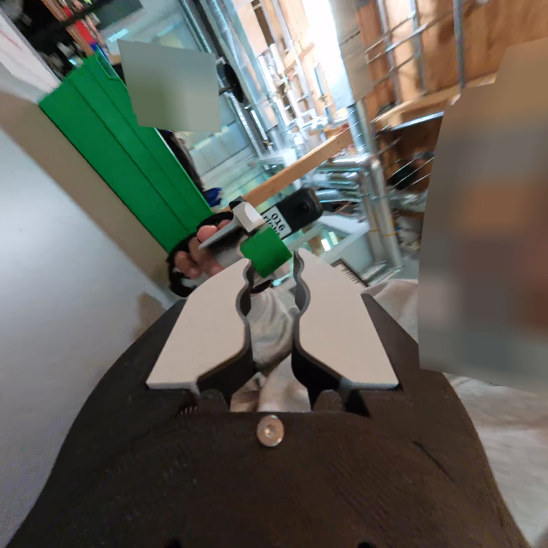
Find the distance between the point at <334, 232> and the camera.
A. 4.1 metres
B. 2.9 metres
C. 5.7 metres
D. 2.0 metres
A.
Find the distance between the point at <368, 134> and the camera.
A. 2.6 metres
B. 4.7 metres
A.
Find the distance between the point at <350, 93> and the camera.
A. 4.2 metres
B. 2.3 metres
B.
Find the distance between the point at <30, 351> and the camera.
A. 0.1 metres
B. 0.2 metres
A.
Find the distance between the point at <238, 16> and the camera.
A. 1.7 metres
B. 3.5 metres
C. 7.1 metres
B.
Find the distance between the point at <412, 51> and the camera.
A. 1.4 metres
B. 2.4 metres
C. 0.9 metres
B.
